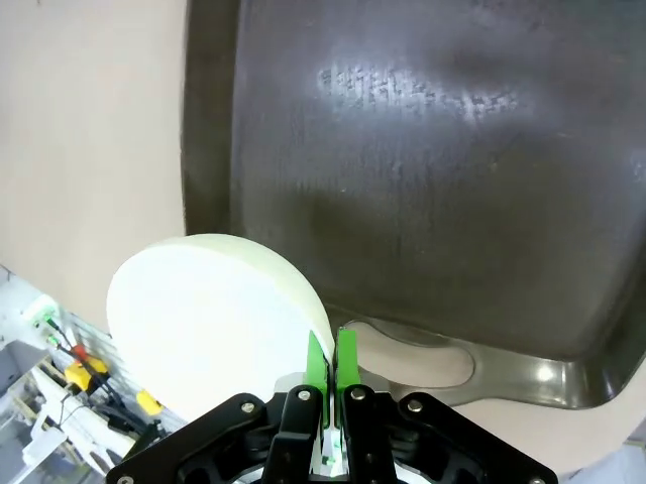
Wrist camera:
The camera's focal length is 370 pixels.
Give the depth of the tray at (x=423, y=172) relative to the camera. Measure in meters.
From the viewpoint of this photo, the tray at (x=423, y=172) is 0.177 m away.
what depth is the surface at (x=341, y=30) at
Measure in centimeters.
Relative to the camera, the surface at (x=341, y=30) sits at a depth of 15.7 cm.
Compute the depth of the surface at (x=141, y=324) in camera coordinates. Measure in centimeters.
Seen from the camera, the surface at (x=141, y=324) lies at a depth of 15.7 cm.
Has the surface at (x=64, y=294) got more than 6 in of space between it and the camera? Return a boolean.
true
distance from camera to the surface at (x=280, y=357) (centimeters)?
Seen from the camera, the surface at (x=280, y=357) lies at a depth of 16.3 cm.
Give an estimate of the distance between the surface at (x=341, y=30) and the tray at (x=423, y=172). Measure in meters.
Between the surface at (x=341, y=30) and the tray at (x=423, y=172), the distance is 0.082 m.
